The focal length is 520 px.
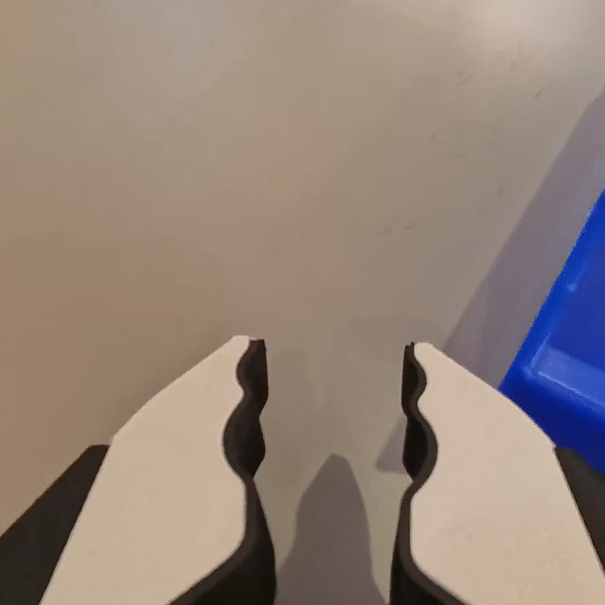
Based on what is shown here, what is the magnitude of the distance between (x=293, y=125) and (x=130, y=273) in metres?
0.12

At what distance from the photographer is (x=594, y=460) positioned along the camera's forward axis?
14.4 centimetres

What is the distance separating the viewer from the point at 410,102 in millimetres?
298

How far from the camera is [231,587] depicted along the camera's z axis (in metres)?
0.06

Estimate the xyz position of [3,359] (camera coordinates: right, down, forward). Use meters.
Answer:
(-0.107, 0.023, 0.194)

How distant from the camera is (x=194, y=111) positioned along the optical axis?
0.28 m

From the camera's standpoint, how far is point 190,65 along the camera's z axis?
0.31 m

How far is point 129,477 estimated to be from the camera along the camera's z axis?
0.270ft

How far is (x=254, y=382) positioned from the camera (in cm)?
12.3

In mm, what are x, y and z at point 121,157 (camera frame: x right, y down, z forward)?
(-82, -63, 261)

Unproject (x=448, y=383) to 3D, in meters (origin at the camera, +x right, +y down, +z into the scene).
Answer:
(0.031, 0.017, 0.106)

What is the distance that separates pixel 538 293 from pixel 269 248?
11.7 cm

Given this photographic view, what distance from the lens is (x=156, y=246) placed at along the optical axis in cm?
22.9

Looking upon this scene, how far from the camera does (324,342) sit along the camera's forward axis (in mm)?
203

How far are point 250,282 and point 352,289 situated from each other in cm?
4.2
